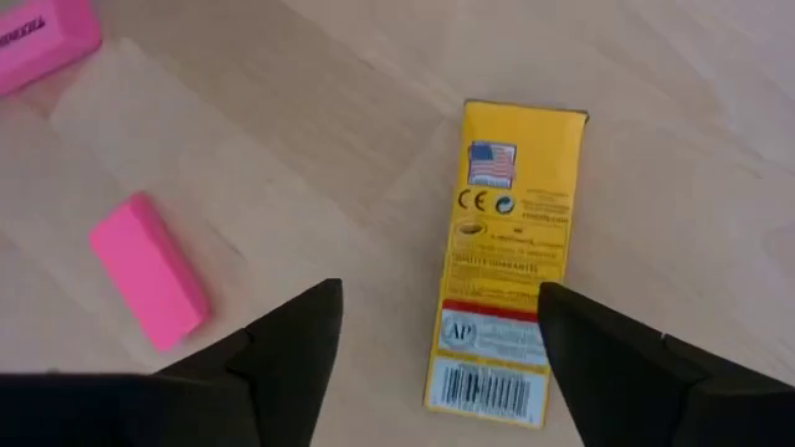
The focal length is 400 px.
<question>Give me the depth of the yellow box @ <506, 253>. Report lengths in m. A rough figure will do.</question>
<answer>0.12 meters from the camera.</answer>
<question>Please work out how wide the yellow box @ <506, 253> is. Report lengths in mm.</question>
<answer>Looks like 36 millimeters.</answer>
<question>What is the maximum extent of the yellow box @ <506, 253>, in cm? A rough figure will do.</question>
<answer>It measures roughly 10 centimeters.</answer>
